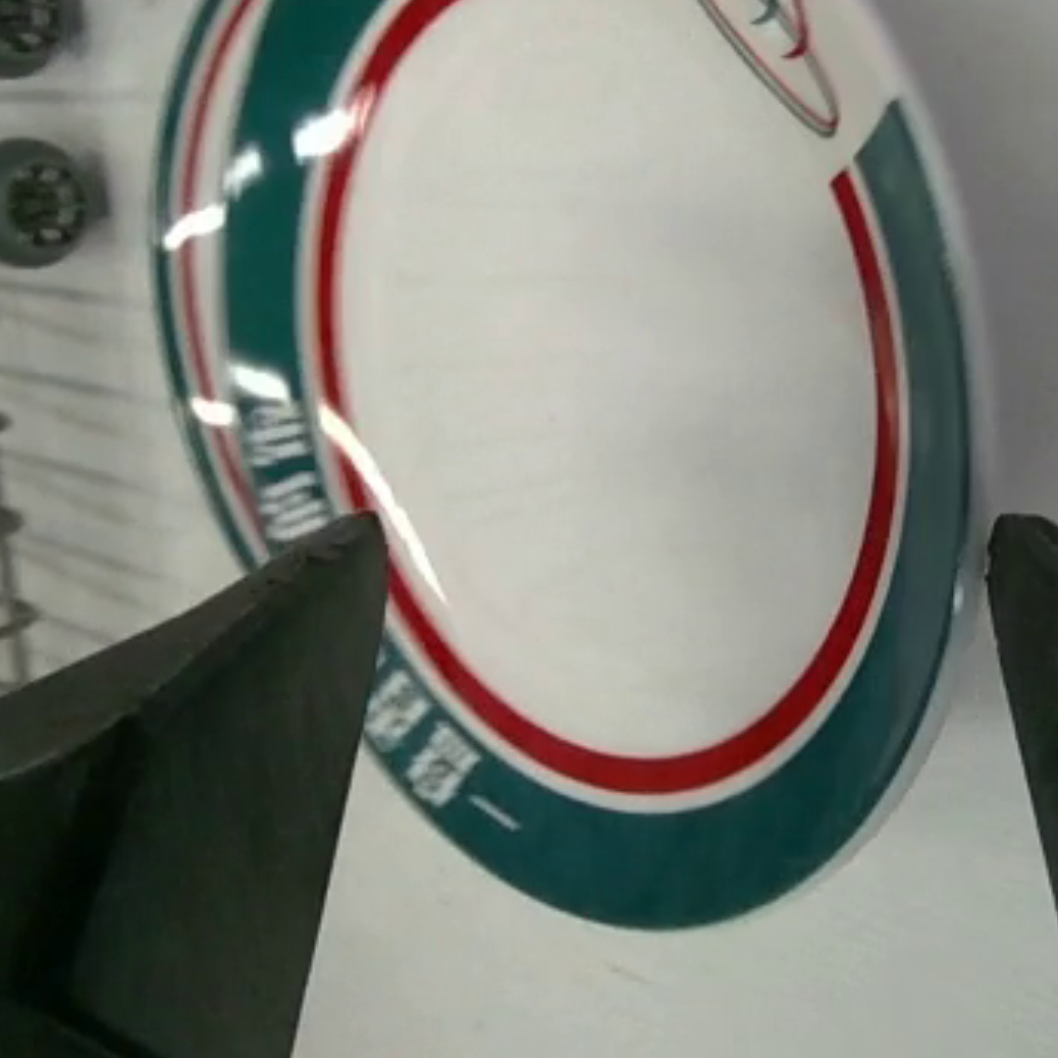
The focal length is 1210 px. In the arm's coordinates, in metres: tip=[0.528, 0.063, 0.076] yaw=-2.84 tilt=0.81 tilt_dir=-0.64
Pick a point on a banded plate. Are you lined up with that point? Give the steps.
Banded plate: at (591, 380)
Where the gripper would land if it went straight down: (869, 433)
Gap right in the image: about -0.064 m
Gap up in the image: about -0.001 m
Image right, in the arm's axes = (cos(yaw), sin(yaw)) = (cos(-2.84), sin(-2.84)) = (-0.955, -0.297)
Image up, in the arm's axes = (-sin(yaw), cos(yaw)) = (0.297, -0.955)
Move = gap right * image right + gap up * image up = -0.064 * (-0.955, -0.297) + (-0.001) * (0.297, -0.955) = (0.061, 0.020) m
Target = tip + move = (0.528, 0.063) + (0.061, 0.020) = (0.589, 0.083) m
Length of the move = sqrt(0.061^2 + 0.020^2) = 0.064 m
Lined up (within 0.02 m)? 0.064 >= 0.02, so no
